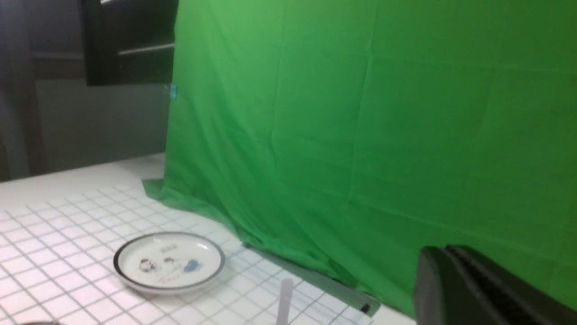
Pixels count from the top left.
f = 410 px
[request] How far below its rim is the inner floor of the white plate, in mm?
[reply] 16 millimetres
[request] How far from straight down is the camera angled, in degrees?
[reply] 72 deg
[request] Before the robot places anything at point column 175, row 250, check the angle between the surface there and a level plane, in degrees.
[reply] 3 deg
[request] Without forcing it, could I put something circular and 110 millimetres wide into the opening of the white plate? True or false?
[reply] True
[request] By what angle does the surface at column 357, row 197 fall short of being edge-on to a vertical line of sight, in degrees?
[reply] 3 deg
